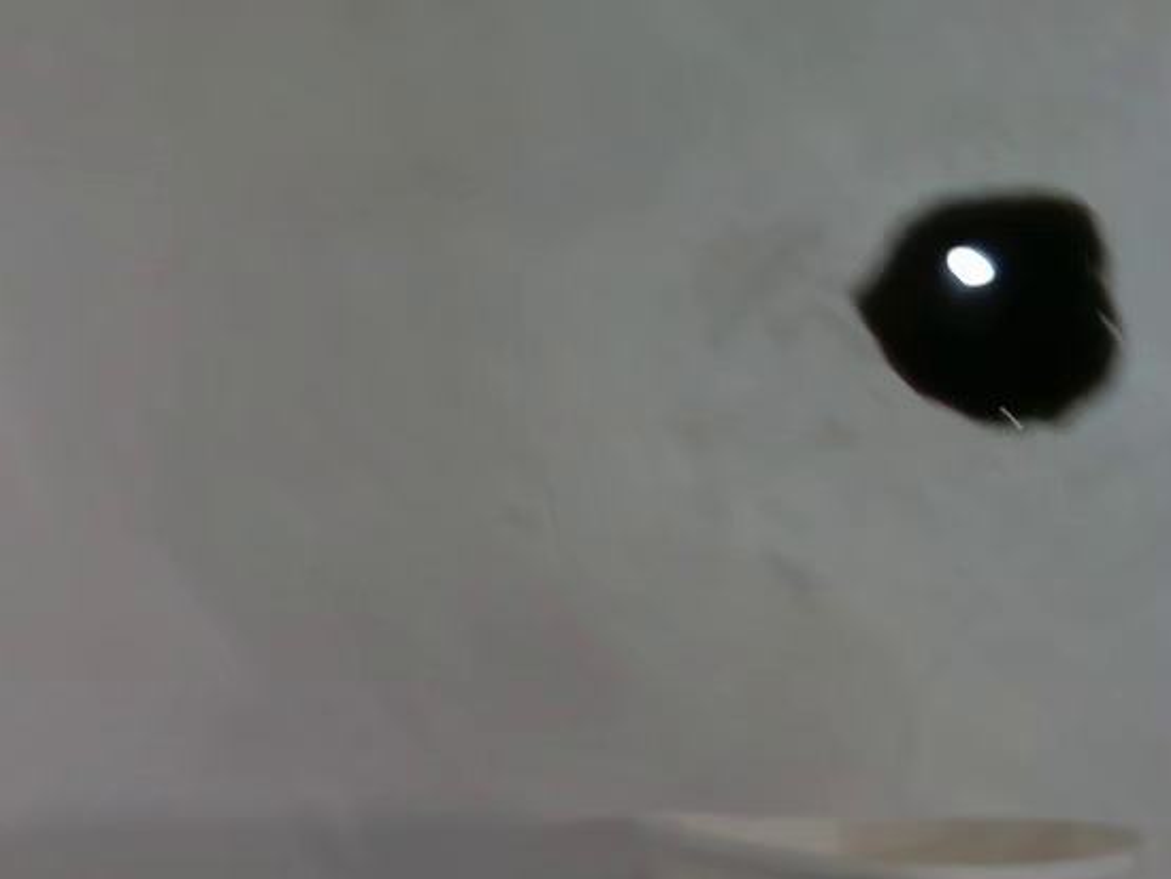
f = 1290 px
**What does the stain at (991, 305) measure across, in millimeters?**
It's about 46 millimeters across.

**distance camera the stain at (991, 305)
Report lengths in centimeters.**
The stain at (991, 305) sits about 24.4 centimeters away.

